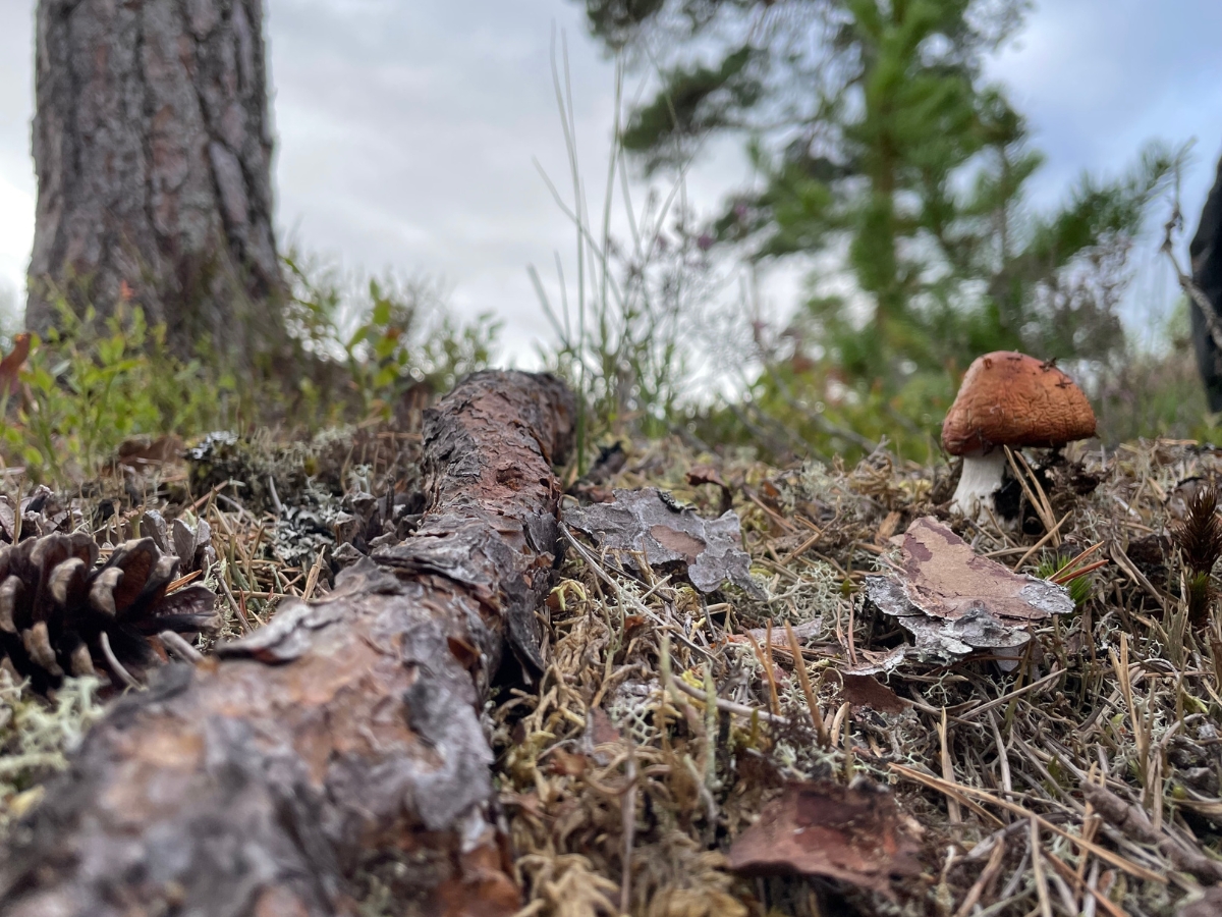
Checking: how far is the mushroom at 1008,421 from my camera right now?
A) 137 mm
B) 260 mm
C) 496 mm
B
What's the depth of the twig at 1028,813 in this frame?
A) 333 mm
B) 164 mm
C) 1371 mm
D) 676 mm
B
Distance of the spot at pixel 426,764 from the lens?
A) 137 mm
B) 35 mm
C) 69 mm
A
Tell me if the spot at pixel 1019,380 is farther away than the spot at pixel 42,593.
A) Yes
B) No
A
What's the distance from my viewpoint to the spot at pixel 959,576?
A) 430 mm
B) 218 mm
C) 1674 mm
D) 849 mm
B
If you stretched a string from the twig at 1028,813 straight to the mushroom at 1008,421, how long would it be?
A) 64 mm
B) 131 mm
B
